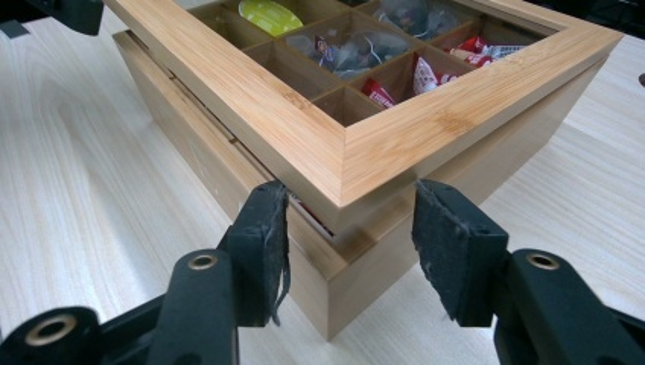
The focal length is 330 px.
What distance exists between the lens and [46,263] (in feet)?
0.63

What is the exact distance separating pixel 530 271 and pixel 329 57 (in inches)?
7.36

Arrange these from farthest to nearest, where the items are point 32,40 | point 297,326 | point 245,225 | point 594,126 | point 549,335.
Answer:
point 32,40 > point 594,126 > point 297,326 > point 245,225 > point 549,335

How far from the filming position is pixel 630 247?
0.20 m

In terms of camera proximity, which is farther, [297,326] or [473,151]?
[297,326]

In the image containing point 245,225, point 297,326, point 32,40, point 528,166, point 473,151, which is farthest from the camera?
point 32,40

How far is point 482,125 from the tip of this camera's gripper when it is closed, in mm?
57

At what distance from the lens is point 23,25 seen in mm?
397

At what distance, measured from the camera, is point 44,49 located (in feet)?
1.18

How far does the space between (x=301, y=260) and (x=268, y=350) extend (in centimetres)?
8.2

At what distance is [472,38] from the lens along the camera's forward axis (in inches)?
9.00

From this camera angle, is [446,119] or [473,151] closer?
[446,119]

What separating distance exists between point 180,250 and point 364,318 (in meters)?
0.12

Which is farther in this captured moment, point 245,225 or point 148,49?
point 148,49

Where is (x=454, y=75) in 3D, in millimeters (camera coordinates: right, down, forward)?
(80, -65, 200)

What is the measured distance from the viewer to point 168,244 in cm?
20.2

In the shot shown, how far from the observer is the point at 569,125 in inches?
10.74

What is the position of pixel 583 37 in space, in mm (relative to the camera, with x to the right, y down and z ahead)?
(154, -86, 194)

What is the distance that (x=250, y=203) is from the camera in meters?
0.08

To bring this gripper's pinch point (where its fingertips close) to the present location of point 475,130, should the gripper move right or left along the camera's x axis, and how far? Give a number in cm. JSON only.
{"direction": "right", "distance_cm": 4.5}

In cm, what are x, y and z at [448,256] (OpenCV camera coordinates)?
(3.0, 1.7, 7.8)

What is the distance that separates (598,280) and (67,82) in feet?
1.47

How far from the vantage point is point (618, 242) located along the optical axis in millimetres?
201

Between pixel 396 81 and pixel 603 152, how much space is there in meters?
0.18

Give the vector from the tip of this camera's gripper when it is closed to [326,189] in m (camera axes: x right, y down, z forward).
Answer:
(-0.008, -0.005, -0.026)

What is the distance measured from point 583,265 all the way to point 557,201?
4.7 cm

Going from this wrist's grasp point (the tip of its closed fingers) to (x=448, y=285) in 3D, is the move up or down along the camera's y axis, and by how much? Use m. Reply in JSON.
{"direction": "down", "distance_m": 0.018}
